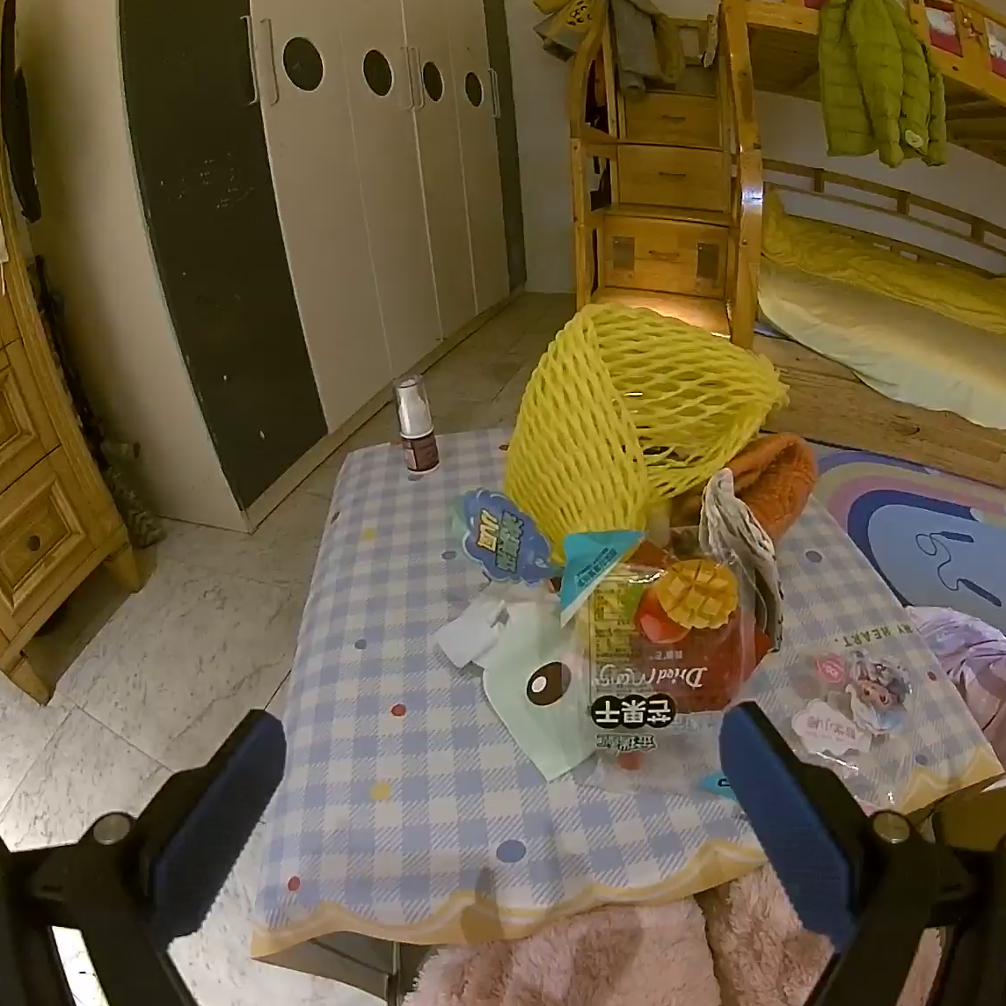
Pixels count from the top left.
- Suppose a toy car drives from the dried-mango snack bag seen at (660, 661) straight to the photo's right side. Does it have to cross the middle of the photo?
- No.
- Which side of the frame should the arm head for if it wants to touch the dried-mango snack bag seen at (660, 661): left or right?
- Right.
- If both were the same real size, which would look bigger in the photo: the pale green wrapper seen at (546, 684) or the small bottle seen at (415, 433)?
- The pale green wrapper.
